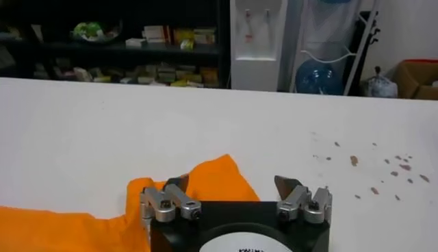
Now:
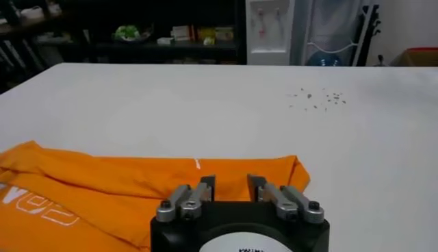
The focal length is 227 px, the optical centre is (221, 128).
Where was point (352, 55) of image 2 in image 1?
[348, 66]
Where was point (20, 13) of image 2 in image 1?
out of view
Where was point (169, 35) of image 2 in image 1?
[140, 36]
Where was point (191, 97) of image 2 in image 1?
[139, 158]
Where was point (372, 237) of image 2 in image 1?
out of view
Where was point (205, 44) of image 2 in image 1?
[182, 47]
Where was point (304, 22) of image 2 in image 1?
[295, 27]
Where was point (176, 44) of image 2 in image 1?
[148, 46]
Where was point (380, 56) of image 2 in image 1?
[377, 68]
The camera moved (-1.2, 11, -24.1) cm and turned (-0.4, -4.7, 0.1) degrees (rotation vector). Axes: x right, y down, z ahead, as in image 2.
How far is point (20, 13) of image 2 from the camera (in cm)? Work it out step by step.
In image 1: out of view, so can't triangulate
Estimated depth ≈ 162.1 cm
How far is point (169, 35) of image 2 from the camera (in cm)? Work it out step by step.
In image 1: (140, 36)
Lens distortion: small
Corrected for the turn = (140, 36) rotated by (0.4, 4.7, -0.1) degrees = (160, 37)
Disparity in x = 160 - 169 = -9 px, too small to triangulate
Estimated depth ≈ 201.8 cm
